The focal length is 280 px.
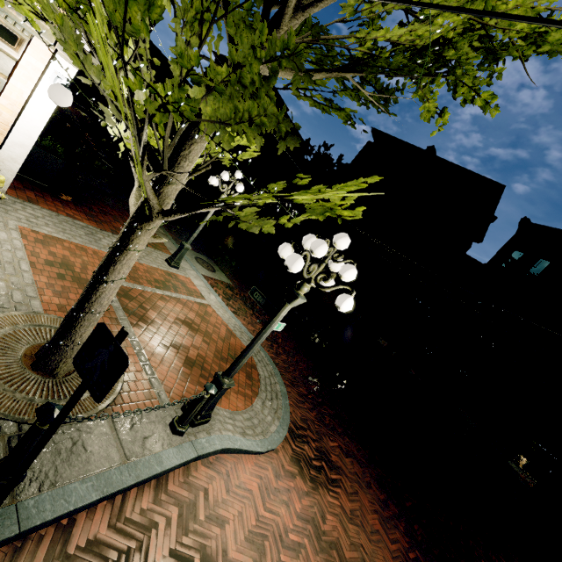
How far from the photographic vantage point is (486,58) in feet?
11.1

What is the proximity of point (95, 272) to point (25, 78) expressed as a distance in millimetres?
3698

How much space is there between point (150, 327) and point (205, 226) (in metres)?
15.0

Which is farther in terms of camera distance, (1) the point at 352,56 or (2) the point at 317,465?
(2) the point at 317,465

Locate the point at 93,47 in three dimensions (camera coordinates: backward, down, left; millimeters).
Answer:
(-2055, -1705, 1371)

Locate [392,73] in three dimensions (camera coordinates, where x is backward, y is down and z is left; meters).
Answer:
(-3.19, -2.35, -1.27)

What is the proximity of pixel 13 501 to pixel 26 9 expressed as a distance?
4.03m

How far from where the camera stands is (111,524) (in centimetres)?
281

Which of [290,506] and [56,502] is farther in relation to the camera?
[290,506]

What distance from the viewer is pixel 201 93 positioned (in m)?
2.41

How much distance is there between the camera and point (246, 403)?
5965mm

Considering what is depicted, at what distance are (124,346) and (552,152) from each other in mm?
100325

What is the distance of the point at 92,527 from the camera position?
8.84 feet

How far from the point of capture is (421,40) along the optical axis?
3.05 metres

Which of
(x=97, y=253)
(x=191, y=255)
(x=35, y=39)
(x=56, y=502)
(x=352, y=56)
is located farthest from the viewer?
(x=191, y=255)

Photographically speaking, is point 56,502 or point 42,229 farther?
point 42,229

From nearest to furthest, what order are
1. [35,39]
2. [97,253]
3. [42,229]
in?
[35,39], [42,229], [97,253]

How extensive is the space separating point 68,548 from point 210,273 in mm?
9534

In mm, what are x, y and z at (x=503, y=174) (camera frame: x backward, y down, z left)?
(-76000, -28856, -60206)

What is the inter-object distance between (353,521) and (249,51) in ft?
23.5

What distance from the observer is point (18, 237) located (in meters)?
5.20

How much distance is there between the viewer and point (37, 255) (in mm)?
5191

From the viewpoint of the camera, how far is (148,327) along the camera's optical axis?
5652 millimetres
